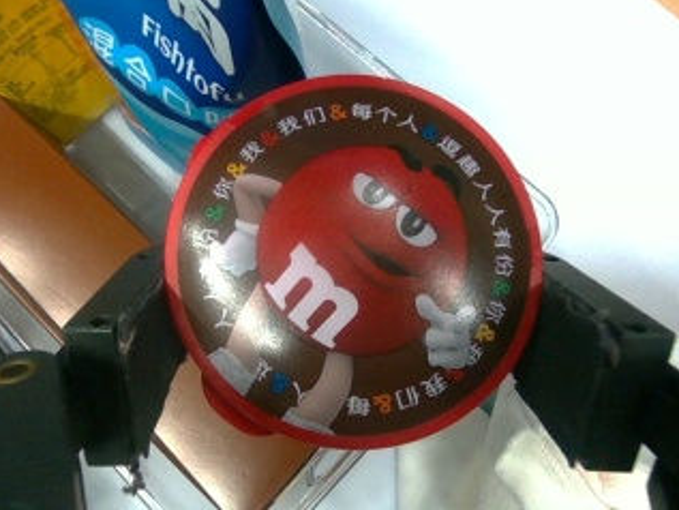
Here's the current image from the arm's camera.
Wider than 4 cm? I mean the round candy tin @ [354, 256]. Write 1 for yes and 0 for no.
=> 1
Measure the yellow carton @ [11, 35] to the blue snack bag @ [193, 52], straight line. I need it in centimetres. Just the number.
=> 10.5
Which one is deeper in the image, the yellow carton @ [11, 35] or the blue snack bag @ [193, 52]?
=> yellow carton
